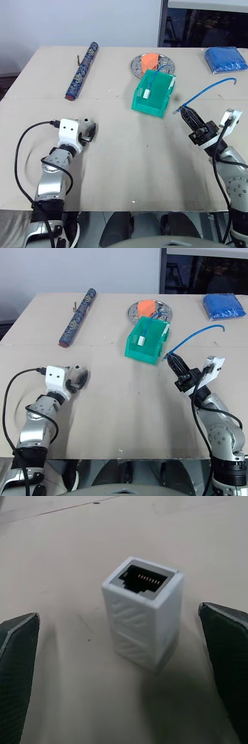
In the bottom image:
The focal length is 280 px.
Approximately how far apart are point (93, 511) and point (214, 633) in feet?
0.395

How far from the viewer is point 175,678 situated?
98mm

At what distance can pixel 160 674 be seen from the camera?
100 mm

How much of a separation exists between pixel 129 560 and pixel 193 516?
0.088 metres

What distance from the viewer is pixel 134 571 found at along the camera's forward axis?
0.090 meters

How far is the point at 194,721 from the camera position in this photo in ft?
0.289

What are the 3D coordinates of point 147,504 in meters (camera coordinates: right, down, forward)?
(0.015, -0.075, 0.175)

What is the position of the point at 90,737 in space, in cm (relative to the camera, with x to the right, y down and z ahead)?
(-1.1, 3.6, 8.6)

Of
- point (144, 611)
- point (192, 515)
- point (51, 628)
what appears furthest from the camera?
point (192, 515)

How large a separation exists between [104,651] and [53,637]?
0.022 metres

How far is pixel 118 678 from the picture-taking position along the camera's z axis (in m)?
0.099

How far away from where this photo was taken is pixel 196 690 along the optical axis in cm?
9.5

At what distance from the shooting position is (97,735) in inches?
3.42

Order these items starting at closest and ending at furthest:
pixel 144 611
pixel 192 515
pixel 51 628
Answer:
pixel 144 611, pixel 51 628, pixel 192 515

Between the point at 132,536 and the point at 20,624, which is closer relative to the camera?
the point at 20,624

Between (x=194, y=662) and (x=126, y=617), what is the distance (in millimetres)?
32

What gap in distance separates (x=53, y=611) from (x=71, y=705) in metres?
0.044

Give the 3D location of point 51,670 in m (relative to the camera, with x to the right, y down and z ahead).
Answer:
(-0.027, 0.019, 0.101)

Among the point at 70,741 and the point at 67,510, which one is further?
the point at 67,510

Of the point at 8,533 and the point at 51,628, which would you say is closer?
the point at 51,628

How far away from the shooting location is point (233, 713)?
3.18 inches

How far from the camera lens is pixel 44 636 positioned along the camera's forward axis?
0.111 m
